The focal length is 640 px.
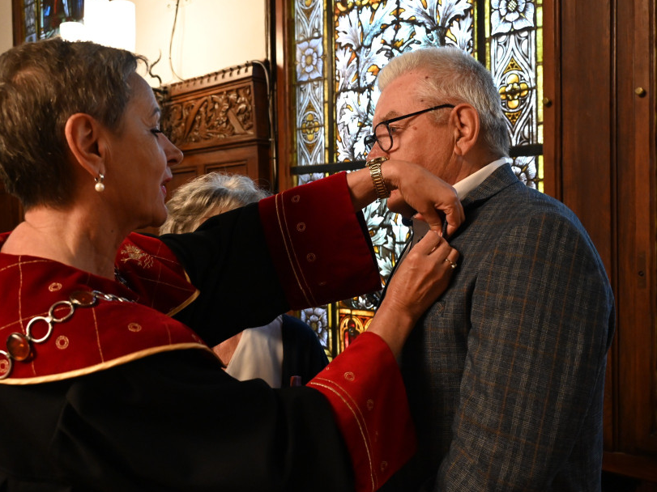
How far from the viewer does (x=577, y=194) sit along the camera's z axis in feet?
8.09

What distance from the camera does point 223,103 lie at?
13.1 feet

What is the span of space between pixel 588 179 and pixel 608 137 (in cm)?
17

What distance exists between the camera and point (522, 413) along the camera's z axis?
1131 mm

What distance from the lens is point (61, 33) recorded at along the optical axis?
476 centimetres

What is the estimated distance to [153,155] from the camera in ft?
3.96

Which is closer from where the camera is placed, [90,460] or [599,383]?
[90,460]

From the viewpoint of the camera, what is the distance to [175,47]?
443 centimetres

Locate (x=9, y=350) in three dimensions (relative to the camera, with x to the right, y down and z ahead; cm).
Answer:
(-48, 16, 98)

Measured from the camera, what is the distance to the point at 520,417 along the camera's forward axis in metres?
1.13

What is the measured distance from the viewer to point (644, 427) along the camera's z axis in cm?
233

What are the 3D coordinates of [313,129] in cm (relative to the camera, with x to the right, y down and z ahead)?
(-8, -66, 365)

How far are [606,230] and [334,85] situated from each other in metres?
1.74

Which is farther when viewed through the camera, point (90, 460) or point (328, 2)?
point (328, 2)

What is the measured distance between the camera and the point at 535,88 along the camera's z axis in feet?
8.68

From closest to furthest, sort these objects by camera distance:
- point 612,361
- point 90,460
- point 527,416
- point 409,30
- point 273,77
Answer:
point 90,460 → point 527,416 → point 612,361 → point 409,30 → point 273,77

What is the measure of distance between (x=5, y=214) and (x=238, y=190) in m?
5.00

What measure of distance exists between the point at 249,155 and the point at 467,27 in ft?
5.02

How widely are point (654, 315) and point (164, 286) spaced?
178 centimetres

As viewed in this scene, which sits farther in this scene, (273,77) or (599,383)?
(273,77)

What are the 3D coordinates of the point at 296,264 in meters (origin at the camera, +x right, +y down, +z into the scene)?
(-0.08, 0.05, 1.64)

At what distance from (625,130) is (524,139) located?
0.44 meters

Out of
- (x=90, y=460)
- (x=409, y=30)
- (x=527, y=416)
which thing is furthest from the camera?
(x=409, y=30)
